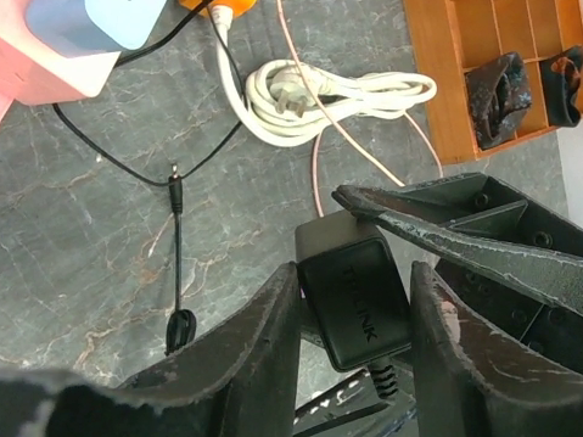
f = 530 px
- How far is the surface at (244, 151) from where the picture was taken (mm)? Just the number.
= 393
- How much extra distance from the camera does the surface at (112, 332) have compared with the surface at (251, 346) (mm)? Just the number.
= 241
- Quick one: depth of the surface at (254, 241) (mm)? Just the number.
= 396
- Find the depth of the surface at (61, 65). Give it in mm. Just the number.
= 234
